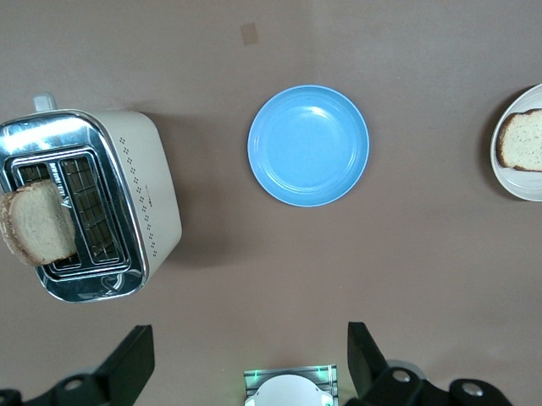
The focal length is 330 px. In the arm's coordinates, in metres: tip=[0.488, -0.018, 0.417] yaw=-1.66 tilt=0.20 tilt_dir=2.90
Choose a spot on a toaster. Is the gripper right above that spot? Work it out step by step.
Toaster: pixel (102, 156)
Going straight down, the gripper lands at: (274, 174)
Gap right in the image ≈ -0.199 m
Gap up in the image ≈ 0.057 m
Image right, in the arm's axes = (cos(yaw), sin(yaw)) = (cos(-1.66), sin(-1.66)) = (-0.089, -0.996)
Image up, in the arm's axes = (-sin(yaw), cos(yaw)) = (0.996, -0.089)
Move = gap right × image right + gap up × image up = -0.199 × (-0.089, -0.996) + 0.057 × (0.996, -0.089) = (0.074, 0.193) m
Target = tip + move = (0.488, -0.018) + (0.074, 0.193) = (0.562, 0.175) m
Distance to move = √(0.074² + 0.193²) = 0.207 m
Lined up (within 0.02 m)? 0.207 ≥ 0.02, so no
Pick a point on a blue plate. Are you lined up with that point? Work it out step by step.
Blue plate: pixel (309, 134)
Going straight down, the gripper lands at: (274, 174)
Gap right in the image ≈ 0.058 m
Gap up in the image ≈ 0.064 m
Image right, in the arm's axes = (cos(yaw), sin(yaw)) = (cos(-1.66), sin(-1.66)) = (-0.089, -0.996)
Image up, in the arm's axes = (-sin(yaw), cos(yaw)) = (0.996, -0.089)
Move = gap right × image right + gap up × image up = 0.058 × (-0.089, -0.996) + 0.064 × (0.996, -0.089) = (0.059, -0.063) m
Target = tip + move = (0.488, -0.018) + (0.059, -0.063) = (0.547, -0.081) m
Distance to move = √(0.059² + (-0.063)²) = 0.086 m
Lined up (within 0.02 m)? 0.086 ≥ 0.02, so no
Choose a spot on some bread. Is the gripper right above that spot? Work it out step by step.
Bread: pixel (36, 224)
Going straight down, the gripper lands at: (274, 174)
Gap right in the image ≈ -0.279 m
Gap up in the image ≈ -0.020 m
Image right, in the arm's axes = (cos(yaw), sin(yaw)) = (cos(-1.66), sin(-1.66)) = (-0.089, -0.996)
Image up, in the arm's axes = (-sin(yaw), cos(yaw)) = (0.996, -0.089)
Move = gap right × image right + gap up × image up = -0.279 × (-0.089, -0.996) + (-0.020) × (0.996, -0.089) = (0.005, 0.280) m
Target = tip + move = (0.488, -0.018) + (0.005, 0.280) = (0.493, 0.262) m
Distance to move = √(0.005² + 0.280²) = 0.280 m
Lined up (within 0.02 m)? 0.280 ≥ 0.02, so no
